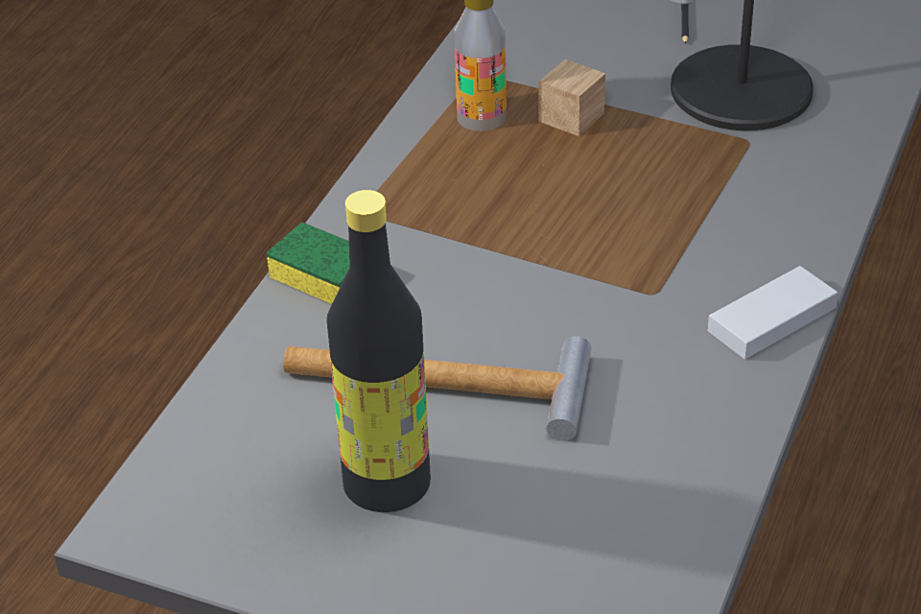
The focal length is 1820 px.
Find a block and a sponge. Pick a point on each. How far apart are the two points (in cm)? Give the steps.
Block: pixel (571, 97), depth ≈ 192.4 cm
Sponge: pixel (310, 261), depth ≈ 174.9 cm
Offset in the image plane ≈ 31.6 cm
Depth offset = 192.4 - 174.9 = 17.5 cm
Straight-line distance = √(offset in the image plane² + depth offset²) = √(31.6² + 17.5²) = 36.1 cm
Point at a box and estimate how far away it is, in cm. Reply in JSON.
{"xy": [772, 312], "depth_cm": 169.2}
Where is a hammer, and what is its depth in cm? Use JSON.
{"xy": [491, 380], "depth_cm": 163.2}
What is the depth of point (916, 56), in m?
2.051
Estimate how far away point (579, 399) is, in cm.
161.2
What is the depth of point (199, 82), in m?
3.485
